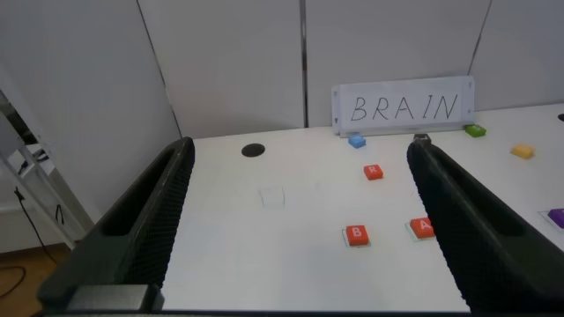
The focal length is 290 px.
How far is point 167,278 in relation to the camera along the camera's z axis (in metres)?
0.440

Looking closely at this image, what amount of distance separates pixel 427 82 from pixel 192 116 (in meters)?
0.606

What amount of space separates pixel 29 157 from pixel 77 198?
83.3 cm

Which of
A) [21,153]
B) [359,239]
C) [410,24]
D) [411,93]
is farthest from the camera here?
[21,153]

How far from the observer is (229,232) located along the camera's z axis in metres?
0.506

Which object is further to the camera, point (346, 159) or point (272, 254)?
point (346, 159)

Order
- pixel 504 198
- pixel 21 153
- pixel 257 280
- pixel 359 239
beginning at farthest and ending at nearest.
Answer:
pixel 21 153, pixel 504 198, pixel 359 239, pixel 257 280

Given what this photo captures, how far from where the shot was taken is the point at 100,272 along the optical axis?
6.7 centimetres

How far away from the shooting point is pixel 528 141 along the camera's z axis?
644mm

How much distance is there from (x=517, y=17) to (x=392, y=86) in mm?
298

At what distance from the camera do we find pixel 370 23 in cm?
62.3

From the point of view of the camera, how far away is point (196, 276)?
1.442 ft

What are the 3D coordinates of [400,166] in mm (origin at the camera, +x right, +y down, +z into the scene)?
(266, 20, 610)

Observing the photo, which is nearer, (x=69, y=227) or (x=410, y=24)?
(x=410, y=24)

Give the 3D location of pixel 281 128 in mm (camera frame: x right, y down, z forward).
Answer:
(13, -80, 772)

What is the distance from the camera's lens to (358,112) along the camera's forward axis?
2.322 ft

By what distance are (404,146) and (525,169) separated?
232 mm

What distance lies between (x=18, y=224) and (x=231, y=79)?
1.202 m

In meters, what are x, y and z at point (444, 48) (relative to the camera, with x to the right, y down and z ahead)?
(0.393, -0.255, 0.660)

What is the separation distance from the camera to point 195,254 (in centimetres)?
47.2

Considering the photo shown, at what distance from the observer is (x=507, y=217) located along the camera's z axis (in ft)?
0.260

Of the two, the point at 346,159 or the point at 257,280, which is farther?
the point at 346,159

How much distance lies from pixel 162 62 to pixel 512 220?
2.422ft
